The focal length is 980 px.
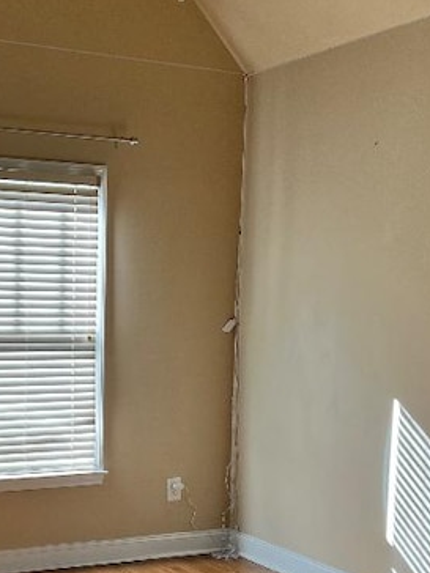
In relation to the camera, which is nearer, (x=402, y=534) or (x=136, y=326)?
(x=402, y=534)

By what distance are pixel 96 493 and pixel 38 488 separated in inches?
13.2

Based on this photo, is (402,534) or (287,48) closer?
(402,534)

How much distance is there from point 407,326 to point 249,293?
3.99 feet

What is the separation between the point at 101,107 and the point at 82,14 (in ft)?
1.47

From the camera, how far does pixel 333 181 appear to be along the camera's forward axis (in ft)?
16.0

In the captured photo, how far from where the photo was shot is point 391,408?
14.6ft

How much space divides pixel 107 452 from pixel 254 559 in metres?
1.01

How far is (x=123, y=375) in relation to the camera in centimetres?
509

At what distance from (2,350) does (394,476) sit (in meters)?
1.96

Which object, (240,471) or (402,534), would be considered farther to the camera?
(240,471)

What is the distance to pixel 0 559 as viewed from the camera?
15.5 ft

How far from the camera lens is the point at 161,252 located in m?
5.20

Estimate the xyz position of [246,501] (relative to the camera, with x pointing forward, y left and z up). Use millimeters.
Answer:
(5345, -177, -1187)

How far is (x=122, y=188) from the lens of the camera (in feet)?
16.7

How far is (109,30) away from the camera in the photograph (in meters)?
5.05

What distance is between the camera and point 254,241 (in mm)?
5392

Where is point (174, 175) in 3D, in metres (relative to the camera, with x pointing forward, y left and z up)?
(5.26, 0.22, 0.58)

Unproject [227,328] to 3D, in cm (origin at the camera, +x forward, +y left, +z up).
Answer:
(543, -7, -23)

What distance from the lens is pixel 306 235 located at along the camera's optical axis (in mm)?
5024

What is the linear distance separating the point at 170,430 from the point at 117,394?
1.27 feet
